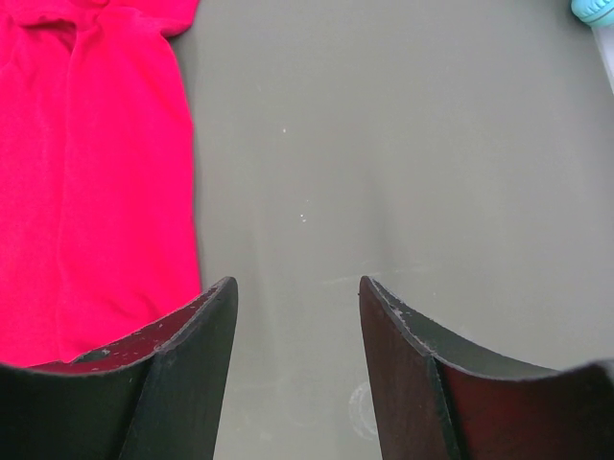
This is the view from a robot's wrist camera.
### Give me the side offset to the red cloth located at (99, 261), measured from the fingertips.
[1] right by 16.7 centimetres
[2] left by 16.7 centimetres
2

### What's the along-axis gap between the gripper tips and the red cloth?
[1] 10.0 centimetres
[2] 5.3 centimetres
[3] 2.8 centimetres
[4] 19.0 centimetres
1

